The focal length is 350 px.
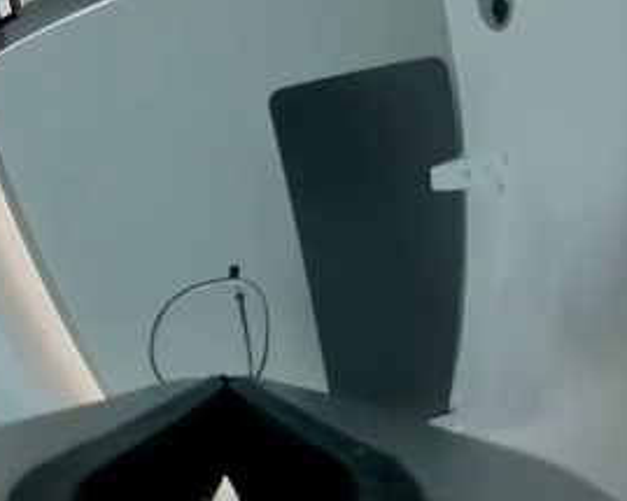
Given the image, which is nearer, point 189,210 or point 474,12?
point 474,12

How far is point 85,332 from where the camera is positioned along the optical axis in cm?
84.1

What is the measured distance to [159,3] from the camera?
50.4 cm

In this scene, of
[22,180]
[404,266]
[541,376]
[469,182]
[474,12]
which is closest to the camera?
[474,12]

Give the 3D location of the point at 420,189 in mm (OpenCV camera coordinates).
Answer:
(152, -82, 493)

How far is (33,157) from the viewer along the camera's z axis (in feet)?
2.021

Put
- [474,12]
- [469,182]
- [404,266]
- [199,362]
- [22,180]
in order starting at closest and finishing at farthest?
[474,12]
[469,182]
[404,266]
[22,180]
[199,362]

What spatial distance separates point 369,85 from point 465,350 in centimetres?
48.9

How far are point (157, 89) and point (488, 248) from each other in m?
0.620

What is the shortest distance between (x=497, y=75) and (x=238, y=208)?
0.506 meters

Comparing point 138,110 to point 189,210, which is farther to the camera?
point 189,210

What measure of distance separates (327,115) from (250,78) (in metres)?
0.238

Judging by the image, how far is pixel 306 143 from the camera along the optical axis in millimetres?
450

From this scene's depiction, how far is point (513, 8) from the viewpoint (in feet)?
0.904

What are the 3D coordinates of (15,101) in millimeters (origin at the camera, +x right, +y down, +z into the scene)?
(-648, -323, 554)

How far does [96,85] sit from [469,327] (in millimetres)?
830

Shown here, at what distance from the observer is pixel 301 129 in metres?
0.442

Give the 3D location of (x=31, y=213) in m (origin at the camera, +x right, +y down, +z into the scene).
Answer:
(-0.677, -0.077, 0.677)

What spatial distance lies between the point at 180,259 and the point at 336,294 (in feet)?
1.234

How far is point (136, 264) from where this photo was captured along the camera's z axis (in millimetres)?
746

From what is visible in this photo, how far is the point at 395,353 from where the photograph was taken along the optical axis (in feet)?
2.077

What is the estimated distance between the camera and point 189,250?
73.3 centimetres

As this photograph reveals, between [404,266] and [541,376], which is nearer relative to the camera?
[541,376]
